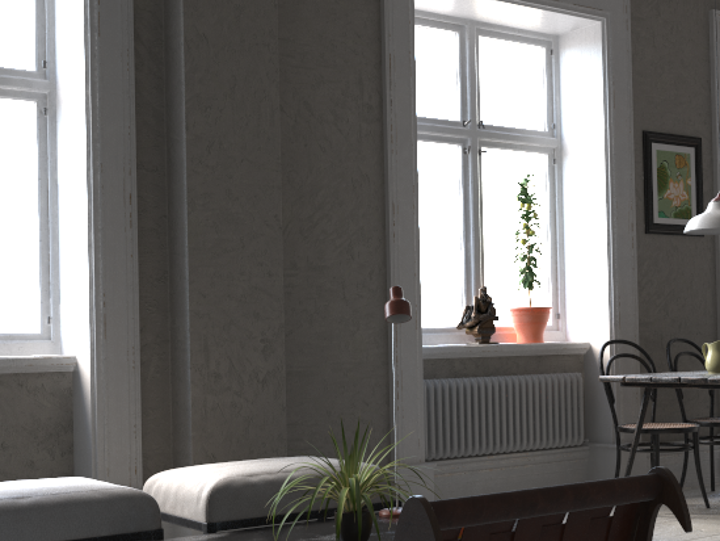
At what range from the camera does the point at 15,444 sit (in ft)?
16.4

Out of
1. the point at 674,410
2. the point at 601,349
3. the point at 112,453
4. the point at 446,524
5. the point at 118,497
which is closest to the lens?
the point at 446,524

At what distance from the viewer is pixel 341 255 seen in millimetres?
5690

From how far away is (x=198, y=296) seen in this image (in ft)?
16.5

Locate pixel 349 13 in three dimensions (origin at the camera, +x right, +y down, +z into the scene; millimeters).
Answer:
(-49, -1263, 5809)

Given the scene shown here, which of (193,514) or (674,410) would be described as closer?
(193,514)

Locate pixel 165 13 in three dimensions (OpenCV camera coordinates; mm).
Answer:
(-854, -1130, 5242)

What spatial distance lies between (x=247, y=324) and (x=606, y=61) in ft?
9.50

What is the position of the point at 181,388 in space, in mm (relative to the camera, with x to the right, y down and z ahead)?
(-771, 510, 5064)

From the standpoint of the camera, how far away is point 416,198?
5.93 meters

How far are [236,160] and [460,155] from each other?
185cm

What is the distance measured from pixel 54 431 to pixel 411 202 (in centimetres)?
207

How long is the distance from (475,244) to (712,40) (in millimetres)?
2132

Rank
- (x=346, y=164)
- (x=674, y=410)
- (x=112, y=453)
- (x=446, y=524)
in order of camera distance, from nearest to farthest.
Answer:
(x=446, y=524)
(x=112, y=453)
(x=346, y=164)
(x=674, y=410)

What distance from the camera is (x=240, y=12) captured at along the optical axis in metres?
5.25

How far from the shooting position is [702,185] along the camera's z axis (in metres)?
7.16

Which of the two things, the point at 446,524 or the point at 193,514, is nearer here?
the point at 446,524

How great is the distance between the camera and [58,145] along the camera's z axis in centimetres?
532

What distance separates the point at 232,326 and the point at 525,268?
2.22 meters

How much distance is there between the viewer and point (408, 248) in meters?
5.88

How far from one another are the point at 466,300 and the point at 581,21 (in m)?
1.76

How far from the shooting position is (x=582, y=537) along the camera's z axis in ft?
5.99

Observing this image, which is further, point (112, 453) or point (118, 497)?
point (112, 453)
